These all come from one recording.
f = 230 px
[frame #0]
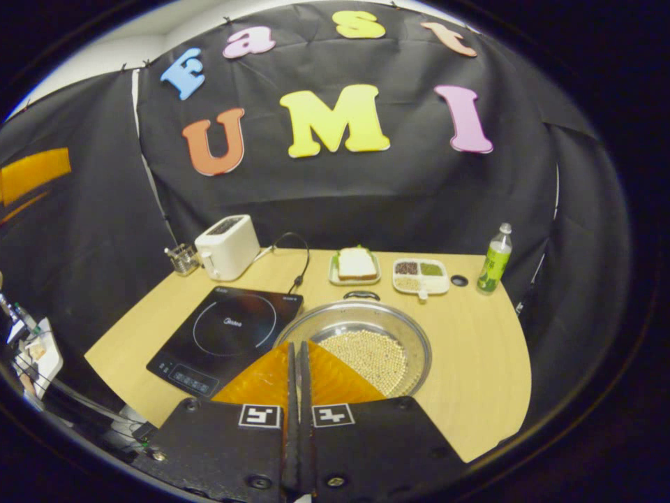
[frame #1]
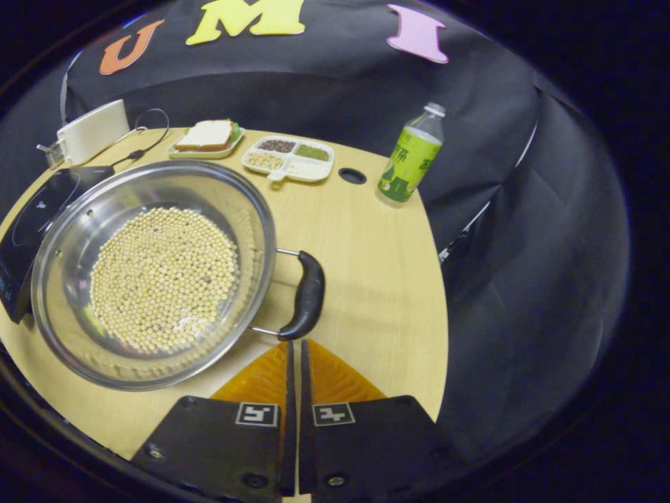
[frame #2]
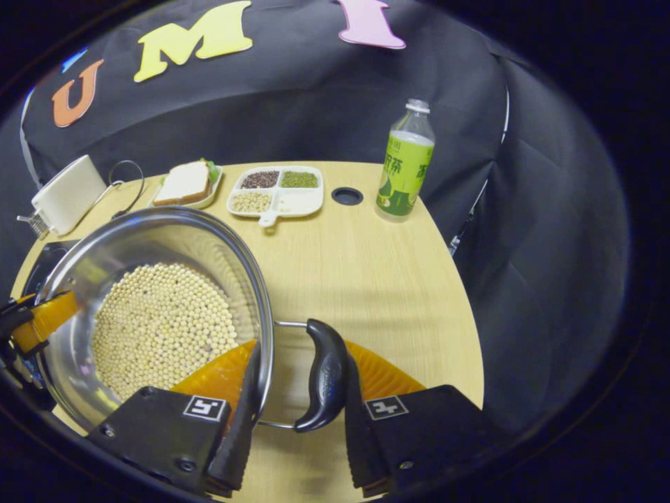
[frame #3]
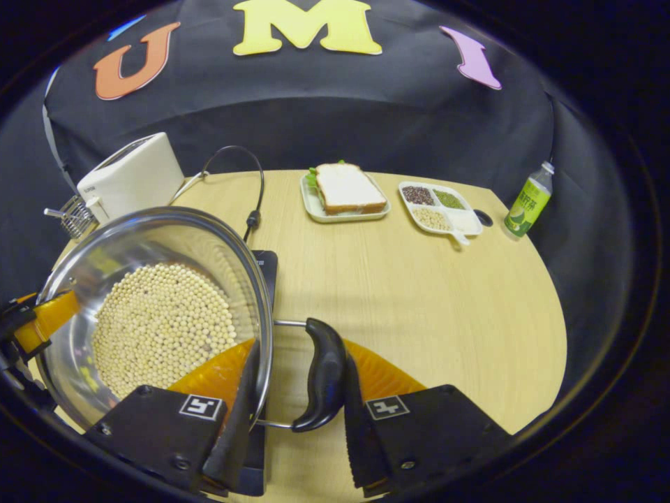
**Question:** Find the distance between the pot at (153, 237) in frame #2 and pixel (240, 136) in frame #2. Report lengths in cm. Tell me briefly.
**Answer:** 47.9cm

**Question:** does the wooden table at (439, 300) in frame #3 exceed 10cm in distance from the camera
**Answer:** yes

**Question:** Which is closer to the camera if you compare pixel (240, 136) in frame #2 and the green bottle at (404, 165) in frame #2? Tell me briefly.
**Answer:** The green bottle at (404, 165) in frame #2.

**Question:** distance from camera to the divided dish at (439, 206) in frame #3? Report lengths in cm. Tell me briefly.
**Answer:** The camera is 41.3cm from the divided dish at (439, 206) in frame #3.

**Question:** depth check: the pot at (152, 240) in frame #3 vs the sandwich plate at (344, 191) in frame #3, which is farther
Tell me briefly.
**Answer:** The sandwich plate lies farther out.

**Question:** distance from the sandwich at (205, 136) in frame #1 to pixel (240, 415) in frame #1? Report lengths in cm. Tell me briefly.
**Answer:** Around 50.0cm, point to point.

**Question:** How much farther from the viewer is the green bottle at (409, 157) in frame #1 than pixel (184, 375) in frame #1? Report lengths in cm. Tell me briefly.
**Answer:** That's about 21.3cm.

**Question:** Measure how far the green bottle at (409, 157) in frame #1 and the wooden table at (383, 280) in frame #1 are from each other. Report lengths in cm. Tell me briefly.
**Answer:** 21.0cm

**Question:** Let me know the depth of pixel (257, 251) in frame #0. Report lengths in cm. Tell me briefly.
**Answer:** Around 80.3cm.

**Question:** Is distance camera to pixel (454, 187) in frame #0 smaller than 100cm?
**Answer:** yes

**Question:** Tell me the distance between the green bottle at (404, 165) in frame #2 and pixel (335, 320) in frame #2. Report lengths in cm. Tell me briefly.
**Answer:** It comes to 24.2cm.

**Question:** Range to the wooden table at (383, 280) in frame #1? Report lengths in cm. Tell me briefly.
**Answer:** It's about 28.0cm away.

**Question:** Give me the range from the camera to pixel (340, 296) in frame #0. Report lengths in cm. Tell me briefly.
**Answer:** About 59.2cm.

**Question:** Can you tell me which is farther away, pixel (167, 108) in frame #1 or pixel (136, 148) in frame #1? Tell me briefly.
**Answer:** Pixel (167, 108) in frame #1 is the more distant one.

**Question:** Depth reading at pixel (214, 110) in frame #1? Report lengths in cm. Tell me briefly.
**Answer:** 48.5cm.

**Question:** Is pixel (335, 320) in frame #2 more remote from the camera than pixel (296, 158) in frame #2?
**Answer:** no

